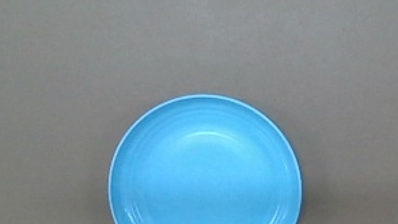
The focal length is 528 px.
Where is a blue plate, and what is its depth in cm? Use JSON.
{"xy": [205, 190], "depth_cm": 55.9}
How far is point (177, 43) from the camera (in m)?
0.543
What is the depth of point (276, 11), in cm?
53.8
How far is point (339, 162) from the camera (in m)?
0.560
